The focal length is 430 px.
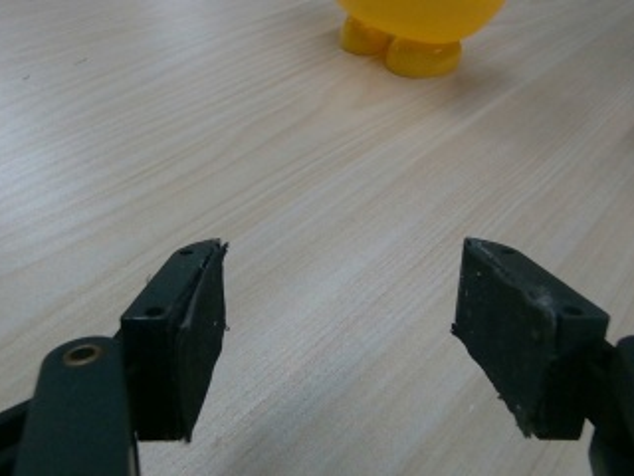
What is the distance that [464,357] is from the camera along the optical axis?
145 mm

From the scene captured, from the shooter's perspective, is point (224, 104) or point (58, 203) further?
point (224, 104)

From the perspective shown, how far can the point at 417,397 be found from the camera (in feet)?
0.441

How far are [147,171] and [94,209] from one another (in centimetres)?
3.1

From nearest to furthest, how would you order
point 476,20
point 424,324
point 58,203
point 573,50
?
1. point 424,324
2. point 58,203
3. point 476,20
4. point 573,50

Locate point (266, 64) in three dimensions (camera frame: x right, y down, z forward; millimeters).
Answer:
(-32, -111, 274)

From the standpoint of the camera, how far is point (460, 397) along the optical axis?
13.6cm

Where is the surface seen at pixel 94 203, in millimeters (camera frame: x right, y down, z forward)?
(-96, -15, 182)

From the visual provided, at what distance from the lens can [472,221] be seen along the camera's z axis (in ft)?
0.622

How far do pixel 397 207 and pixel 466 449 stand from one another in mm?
101

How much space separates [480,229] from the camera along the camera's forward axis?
18.7cm

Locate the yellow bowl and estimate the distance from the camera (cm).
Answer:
(419,24), 24.3 cm

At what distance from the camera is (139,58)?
26.9 centimetres

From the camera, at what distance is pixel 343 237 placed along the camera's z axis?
17.8cm

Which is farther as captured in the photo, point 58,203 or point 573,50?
point 573,50

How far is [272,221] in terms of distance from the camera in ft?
0.597

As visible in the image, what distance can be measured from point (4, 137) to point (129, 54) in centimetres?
10.0

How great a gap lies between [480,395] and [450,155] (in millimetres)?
126
